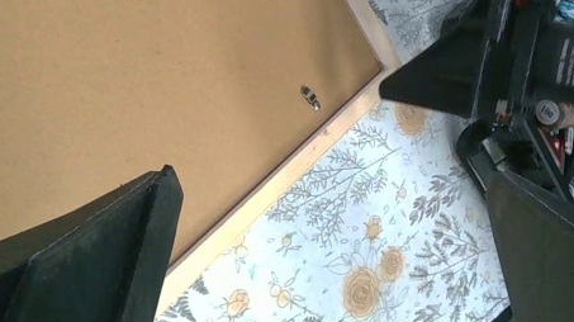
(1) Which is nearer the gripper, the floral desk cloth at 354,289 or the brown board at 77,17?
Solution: the brown board
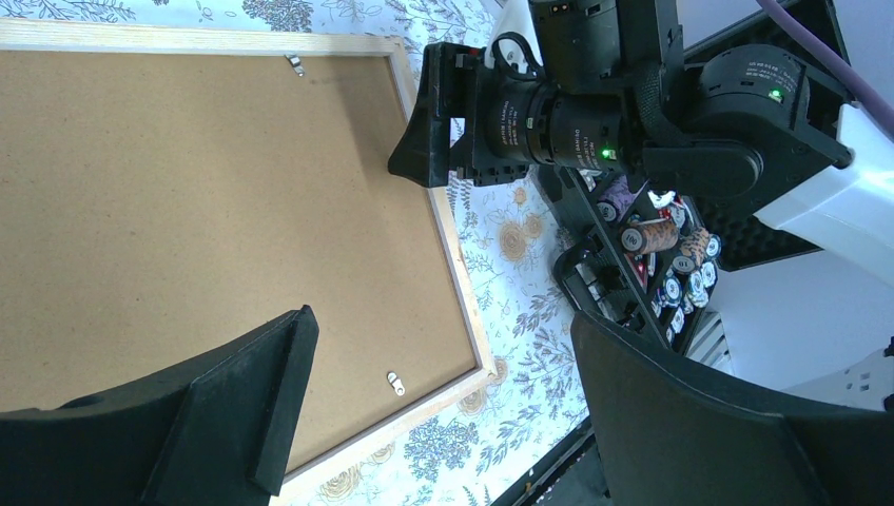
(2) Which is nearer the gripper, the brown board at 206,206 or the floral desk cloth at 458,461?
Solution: the brown board
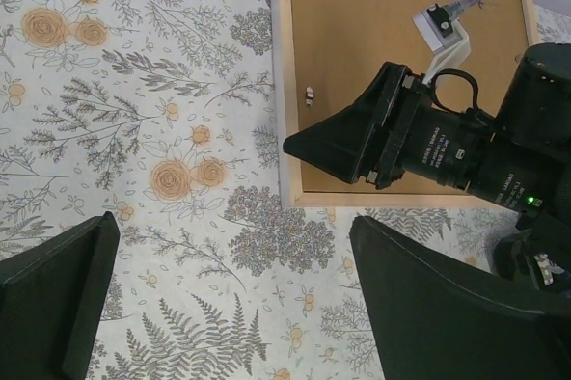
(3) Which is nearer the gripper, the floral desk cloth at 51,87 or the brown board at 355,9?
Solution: the floral desk cloth
